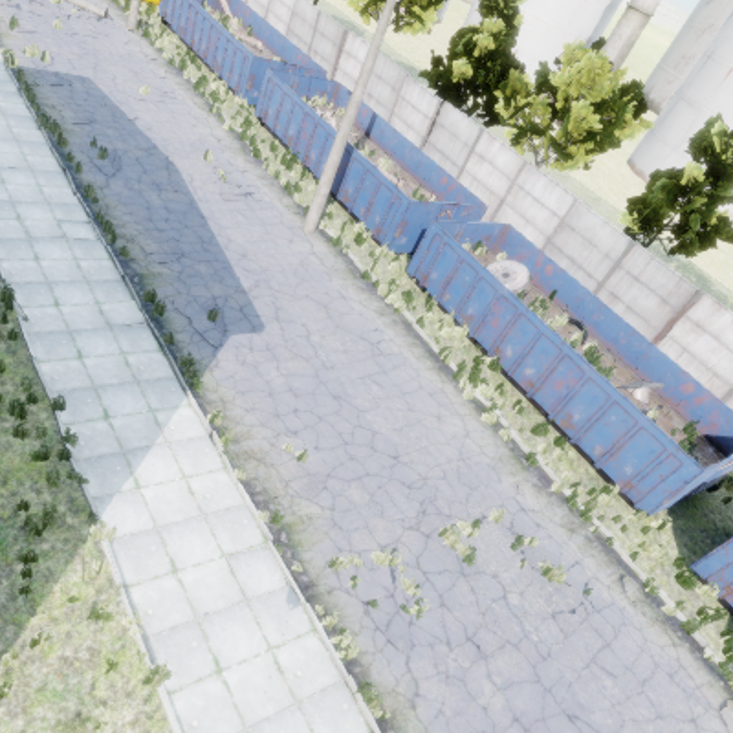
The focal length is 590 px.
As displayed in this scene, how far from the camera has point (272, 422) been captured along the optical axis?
1421cm

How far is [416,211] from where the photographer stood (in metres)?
23.1

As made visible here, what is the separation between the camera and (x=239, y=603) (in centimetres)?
1022

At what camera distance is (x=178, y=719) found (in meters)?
8.33

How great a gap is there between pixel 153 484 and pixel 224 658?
385 cm

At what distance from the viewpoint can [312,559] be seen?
1163cm

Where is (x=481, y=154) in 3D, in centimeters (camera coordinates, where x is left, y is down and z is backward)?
(-495, -943, -2878)

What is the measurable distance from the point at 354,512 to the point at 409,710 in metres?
4.29

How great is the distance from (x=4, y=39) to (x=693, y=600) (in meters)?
33.1

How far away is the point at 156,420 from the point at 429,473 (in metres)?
6.94

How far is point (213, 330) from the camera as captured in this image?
15993mm

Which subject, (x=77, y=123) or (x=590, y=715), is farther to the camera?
(x=77, y=123)

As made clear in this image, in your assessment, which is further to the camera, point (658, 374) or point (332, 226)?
point (332, 226)

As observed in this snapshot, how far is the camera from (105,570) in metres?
9.55

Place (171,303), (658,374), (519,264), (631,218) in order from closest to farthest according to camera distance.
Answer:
(171,303) → (658,374) → (519,264) → (631,218)

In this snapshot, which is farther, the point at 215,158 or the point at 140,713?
the point at 215,158

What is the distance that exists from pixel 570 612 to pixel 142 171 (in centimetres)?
1970

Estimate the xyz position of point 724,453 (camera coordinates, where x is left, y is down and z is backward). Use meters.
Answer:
(-10.99, 2.86, -19.55)

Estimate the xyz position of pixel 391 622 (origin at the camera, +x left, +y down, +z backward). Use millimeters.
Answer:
(-446, 5082, -11237)

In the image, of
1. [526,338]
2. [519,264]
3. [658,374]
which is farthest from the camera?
[519,264]

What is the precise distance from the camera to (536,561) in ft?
46.4

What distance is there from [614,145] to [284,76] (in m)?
15.8

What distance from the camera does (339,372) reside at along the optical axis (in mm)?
16864
